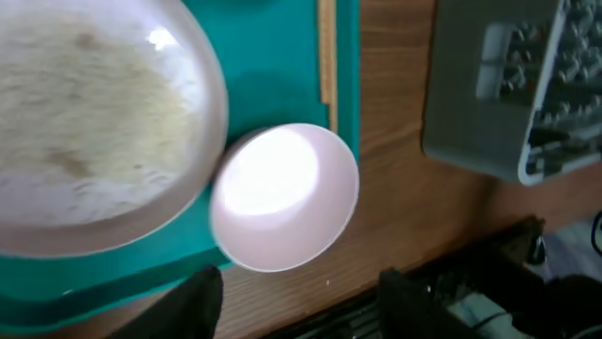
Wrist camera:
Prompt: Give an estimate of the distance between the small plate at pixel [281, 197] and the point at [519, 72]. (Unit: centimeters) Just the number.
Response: 22.0

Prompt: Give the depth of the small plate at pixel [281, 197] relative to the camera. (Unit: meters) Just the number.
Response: 0.279

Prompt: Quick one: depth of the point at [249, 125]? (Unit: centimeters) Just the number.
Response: 24.5

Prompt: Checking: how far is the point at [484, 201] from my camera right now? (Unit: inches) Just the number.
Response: 16.9

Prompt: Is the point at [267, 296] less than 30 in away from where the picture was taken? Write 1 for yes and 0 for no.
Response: 1

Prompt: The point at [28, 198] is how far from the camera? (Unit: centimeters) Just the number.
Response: 19.4

